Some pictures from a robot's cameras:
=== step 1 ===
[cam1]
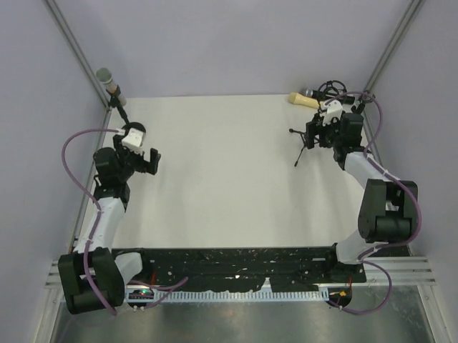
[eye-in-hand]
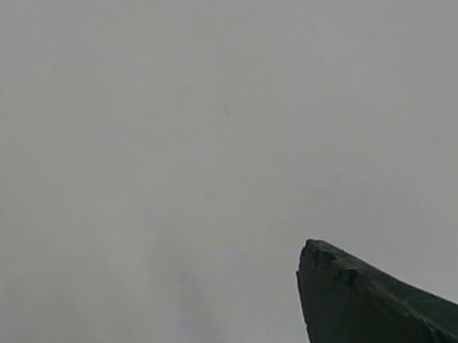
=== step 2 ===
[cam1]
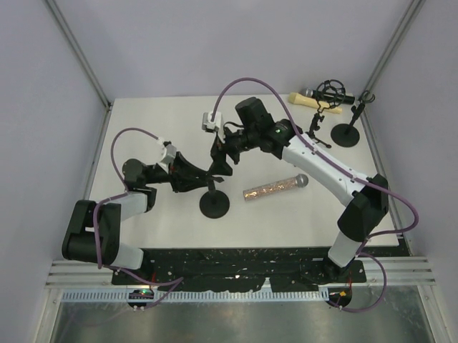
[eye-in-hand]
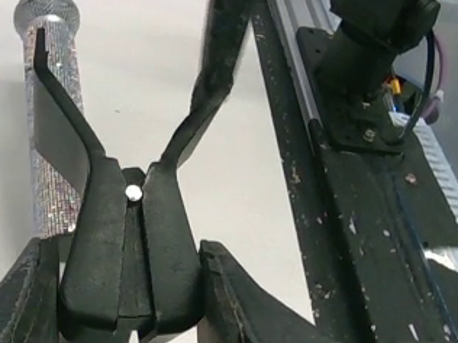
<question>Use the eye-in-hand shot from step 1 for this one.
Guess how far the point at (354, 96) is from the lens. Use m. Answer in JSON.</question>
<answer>{"estimate_m": 0.368}</answer>
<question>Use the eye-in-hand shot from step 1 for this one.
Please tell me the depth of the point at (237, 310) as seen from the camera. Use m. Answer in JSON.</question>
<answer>{"estimate_m": 0.311}</answer>
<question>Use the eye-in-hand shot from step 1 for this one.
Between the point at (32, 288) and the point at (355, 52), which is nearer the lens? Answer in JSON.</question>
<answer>{"estimate": "point at (32, 288)"}</answer>
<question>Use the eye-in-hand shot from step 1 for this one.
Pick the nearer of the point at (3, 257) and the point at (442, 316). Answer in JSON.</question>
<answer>{"estimate": "point at (442, 316)"}</answer>
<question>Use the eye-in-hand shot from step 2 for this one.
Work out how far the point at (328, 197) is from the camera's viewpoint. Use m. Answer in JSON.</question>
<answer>{"estimate_m": 0.497}</answer>
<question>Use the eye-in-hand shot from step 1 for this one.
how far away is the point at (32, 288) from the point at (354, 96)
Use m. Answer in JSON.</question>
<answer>{"estimate_m": 0.227}</answer>
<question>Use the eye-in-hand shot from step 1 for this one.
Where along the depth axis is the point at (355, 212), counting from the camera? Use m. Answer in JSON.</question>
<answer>{"estimate_m": 0.335}</answer>
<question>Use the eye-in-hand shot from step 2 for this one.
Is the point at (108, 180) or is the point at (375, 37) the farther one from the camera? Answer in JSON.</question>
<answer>{"estimate": "point at (375, 37)"}</answer>
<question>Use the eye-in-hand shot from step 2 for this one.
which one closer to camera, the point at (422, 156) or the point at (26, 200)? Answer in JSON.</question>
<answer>{"estimate": "point at (26, 200)"}</answer>
